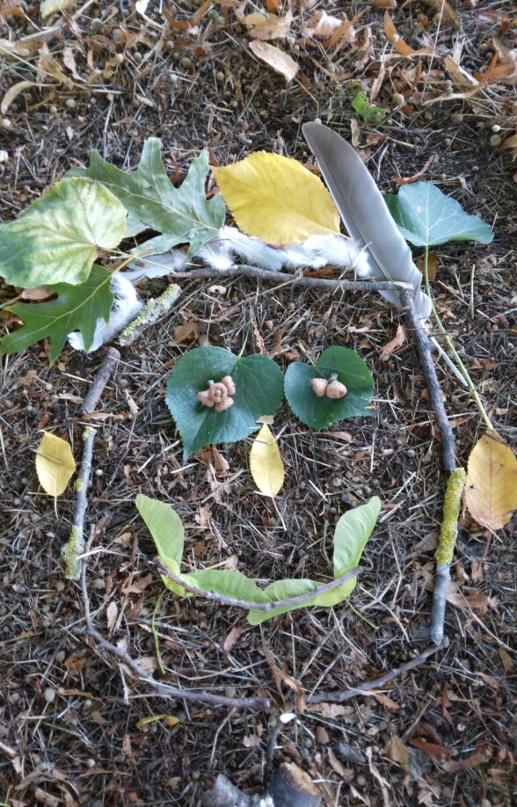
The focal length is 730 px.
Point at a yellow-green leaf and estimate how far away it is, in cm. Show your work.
Position in the image: (277, 199)
Opposite edges: (214, 171), (338, 226)
Size in pixels = √((338 - 214)² + (226 - 171)²) = 136 px
True size ≈ 8.0 cm
Depth = focal length × true size / size in pixels = 730 × 8.0 / 136 = 42.9 cm
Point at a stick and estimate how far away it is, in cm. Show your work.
Position in the image: (295, 279)
Opposite edges: (174, 272), (413, 288)
Size in pixels = √((413 - 174)² + (288 - 272)²) = 240 px
True size ≈ 14.8 cm
Depth = focal length × true size / size in pixels = 730 × 14.8 / 240 = 45.0 cm
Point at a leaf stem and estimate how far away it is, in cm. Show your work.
Position in the image: (452, 346)
Opposite edges: (425, 244), (491, 429)
Size in pixels = √((491 - 425)² + (429 - 244)²) = 196 px
True size ≈ 12.1 cm
Depth = focal length × true size / size in pixels = 730 × 12.1 / 196 = 45.1 cm
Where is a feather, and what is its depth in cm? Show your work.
Position in the image: (366, 214)
Opposite edges: (315, 122), (424, 317)
Size in pixels = √((424 - 315)² + (317 - 122)²) = 223 px
True size ≈ 13.8 cm
Depth = focal length × true size / size in pixels = 730 × 13.8 / 223 = 45.2 cm
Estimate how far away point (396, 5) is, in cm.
47.4
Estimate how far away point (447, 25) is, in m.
0.477
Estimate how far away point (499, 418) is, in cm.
45.1
